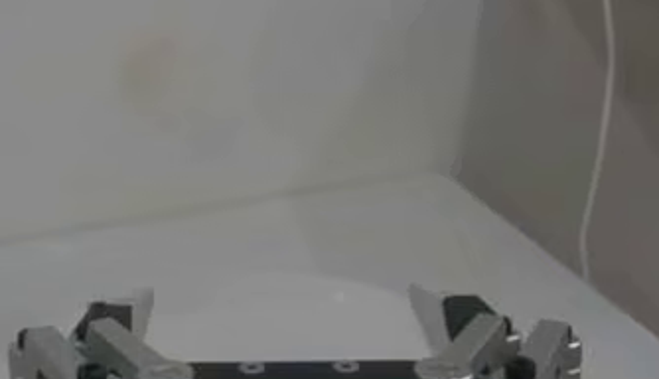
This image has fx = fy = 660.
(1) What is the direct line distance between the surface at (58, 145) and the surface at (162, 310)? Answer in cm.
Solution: 20.0 cm
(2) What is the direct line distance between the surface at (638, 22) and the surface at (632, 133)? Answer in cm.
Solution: 10.9 cm
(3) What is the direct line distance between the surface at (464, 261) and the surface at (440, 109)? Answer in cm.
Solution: 19.9 cm
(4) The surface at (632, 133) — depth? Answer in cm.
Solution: 68.1 cm
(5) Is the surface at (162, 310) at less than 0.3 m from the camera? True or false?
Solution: false
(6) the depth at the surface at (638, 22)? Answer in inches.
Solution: 25.2 in
